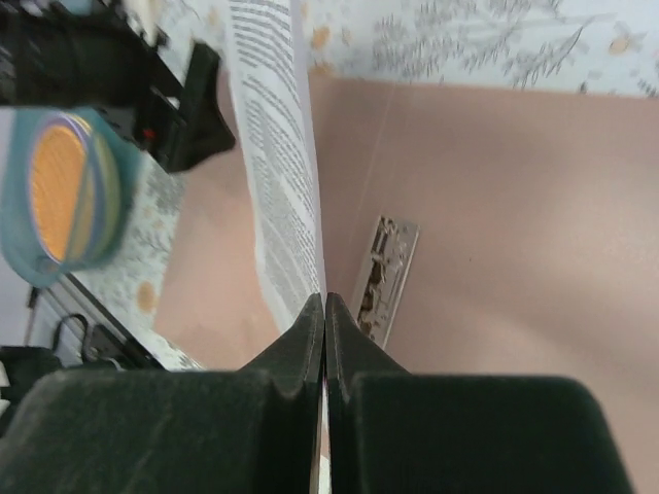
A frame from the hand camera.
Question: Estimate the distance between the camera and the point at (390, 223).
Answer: About 31.2 centimeters.

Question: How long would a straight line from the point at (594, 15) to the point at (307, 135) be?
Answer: About 22.4 centimeters.

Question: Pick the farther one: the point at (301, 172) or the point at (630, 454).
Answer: The point at (630, 454).

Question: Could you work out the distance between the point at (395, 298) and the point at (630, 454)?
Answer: About 16.3 centimeters.

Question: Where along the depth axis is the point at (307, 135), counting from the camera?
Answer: About 13.9 centimeters.

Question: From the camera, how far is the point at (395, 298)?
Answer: About 30.6 centimeters.

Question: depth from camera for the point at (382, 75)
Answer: About 32.5 centimeters.

